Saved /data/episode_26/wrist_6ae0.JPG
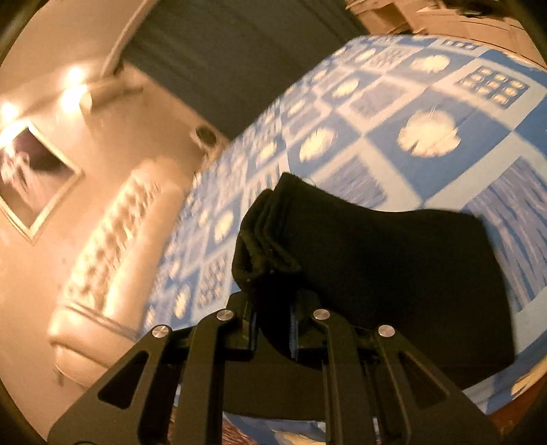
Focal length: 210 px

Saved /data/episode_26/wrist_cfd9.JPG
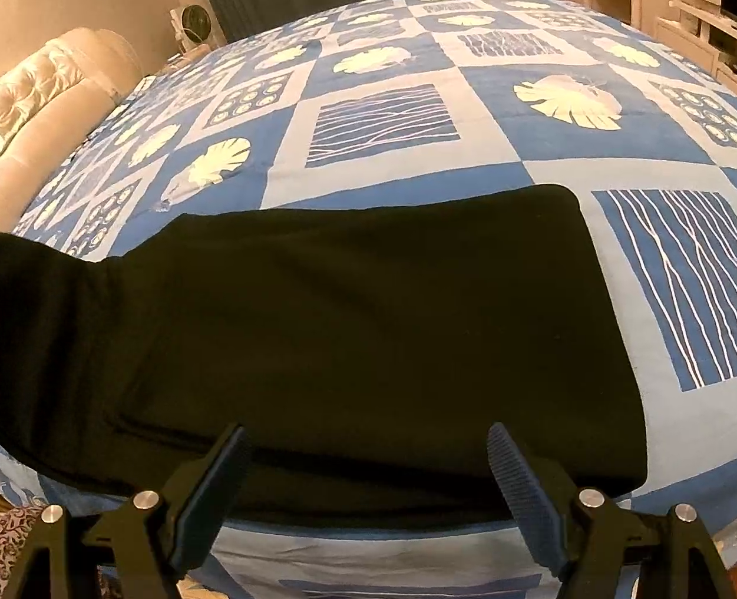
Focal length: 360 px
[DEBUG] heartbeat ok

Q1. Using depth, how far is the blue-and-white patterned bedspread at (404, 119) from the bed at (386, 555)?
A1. From the blue-and-white patterned bedspread at (404, 119) to the bed at (386, 555) it is 372 mm.

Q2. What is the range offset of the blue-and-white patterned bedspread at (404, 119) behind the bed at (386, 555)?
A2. From the viewpoint, the blue-and-white patterned bedspread at (404, 119) is farther than the bed at (386, 555) by approximately 204 mm.

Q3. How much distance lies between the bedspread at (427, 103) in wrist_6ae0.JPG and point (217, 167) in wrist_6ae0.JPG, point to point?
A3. Point (217, 167) in wrist_6ae0.JPG lies at a distance from the bedspread at (427, 103) in wrist_6ae0.JPG of about 1456 mm.

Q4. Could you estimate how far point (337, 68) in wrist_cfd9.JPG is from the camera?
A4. The estimated depth of point (337, 68) in wrist_cfd9.JPG from the camera is 525 mm.

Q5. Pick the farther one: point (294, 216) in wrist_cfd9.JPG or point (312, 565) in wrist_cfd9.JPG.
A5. Comparing how far point (294, 216) in wrist_cfd9.JPG and point (312, 565) in wrist_cfd9.JPG are from the camera, the farther is point (294, 216) in wrist_cfd9.JPG.

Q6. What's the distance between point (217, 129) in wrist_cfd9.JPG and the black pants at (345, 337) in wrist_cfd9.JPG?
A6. From point (217, 129) in wrist_cfd9.JPG to the black pants at (345, 337) in wrist_cfd9.JPG it is 483 mm.

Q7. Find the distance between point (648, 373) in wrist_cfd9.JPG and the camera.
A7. The photo places point (648, 373) in wrist_cfd9.JPG at a depth of 147 mm.

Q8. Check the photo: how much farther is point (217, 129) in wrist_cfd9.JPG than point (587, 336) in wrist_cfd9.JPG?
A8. From the camera, point (217, 129) in wrist_cfd9.JPG is more distant than point (587, 336) in wrist_cfd9.JPG by 351 mm.

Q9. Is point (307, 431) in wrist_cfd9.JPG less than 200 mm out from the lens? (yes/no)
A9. Yes.

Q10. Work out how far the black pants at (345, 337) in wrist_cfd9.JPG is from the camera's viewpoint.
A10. Looking through the camera, the black pants at (345, 337) in wrist_cfd9.JPG is about 181 mm away.

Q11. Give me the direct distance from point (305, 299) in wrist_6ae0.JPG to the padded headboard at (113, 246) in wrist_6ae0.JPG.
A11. In the real scene, point (305, 299) in wrist_6ae0.JPG and the padded headboard at (113, 246) in wrist_6ae0.JPG are separated by 1528 mm, point to point.

